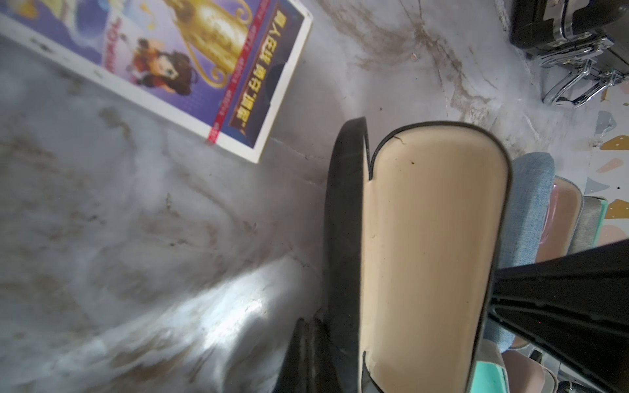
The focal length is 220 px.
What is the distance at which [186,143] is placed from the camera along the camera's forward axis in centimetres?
8.4

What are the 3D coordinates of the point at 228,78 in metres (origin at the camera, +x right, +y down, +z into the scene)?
(-0.027, -0.039, 0.074)

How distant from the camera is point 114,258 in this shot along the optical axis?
7.9cm

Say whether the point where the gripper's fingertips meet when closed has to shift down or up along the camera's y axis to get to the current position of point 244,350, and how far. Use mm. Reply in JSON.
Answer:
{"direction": "down", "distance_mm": 19}

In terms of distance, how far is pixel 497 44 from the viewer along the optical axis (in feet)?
0.592

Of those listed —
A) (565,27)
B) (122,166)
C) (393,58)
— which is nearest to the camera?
(122,166)

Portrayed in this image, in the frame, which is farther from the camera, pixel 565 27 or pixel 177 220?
pixel 565 27

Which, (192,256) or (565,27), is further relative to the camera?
(565,27)

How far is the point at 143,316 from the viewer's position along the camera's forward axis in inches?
3.44

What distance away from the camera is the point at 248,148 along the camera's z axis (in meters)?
0.081

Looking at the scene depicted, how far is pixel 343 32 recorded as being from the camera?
0.110 m

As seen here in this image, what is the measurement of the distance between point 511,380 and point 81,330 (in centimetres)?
38.3

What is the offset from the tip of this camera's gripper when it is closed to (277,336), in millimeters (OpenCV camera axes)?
(-18, 17, 26)

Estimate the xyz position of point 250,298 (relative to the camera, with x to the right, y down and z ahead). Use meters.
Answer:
(-0.030, 0.044, 0.109)

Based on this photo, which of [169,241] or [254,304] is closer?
[169,241]

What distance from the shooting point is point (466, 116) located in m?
0.176

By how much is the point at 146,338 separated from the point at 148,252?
34 mm

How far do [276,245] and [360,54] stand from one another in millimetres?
103

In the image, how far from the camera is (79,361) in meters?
0.079

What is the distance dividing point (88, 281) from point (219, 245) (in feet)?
0.142

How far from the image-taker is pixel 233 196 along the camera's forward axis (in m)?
0.096

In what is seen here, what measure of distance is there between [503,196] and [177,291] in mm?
130

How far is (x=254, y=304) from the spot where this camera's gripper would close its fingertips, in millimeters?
32

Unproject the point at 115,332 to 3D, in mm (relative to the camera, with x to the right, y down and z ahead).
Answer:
(-74, 45, 83)

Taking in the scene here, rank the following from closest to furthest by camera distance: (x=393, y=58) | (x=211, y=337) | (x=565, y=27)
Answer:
(x=211, y=337), (x=393, y=58), (x=565, y=27)

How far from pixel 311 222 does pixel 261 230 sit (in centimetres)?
2.8

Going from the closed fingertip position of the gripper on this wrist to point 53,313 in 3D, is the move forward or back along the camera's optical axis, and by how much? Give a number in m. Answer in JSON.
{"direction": "back", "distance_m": 0.021}
